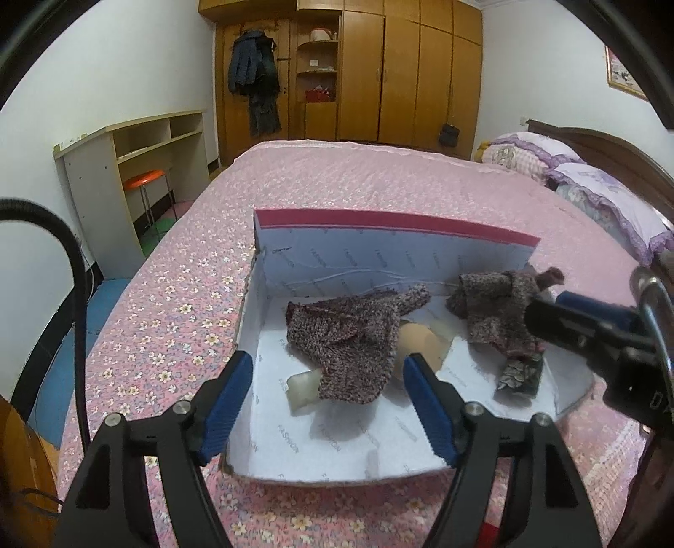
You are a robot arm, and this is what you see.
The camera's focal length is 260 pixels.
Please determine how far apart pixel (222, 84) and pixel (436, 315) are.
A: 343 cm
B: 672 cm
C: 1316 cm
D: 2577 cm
A
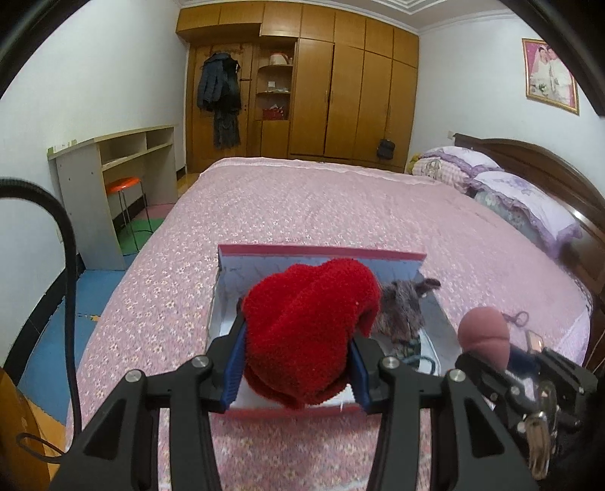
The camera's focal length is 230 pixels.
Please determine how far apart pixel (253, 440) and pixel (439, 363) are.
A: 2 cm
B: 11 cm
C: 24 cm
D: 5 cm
C
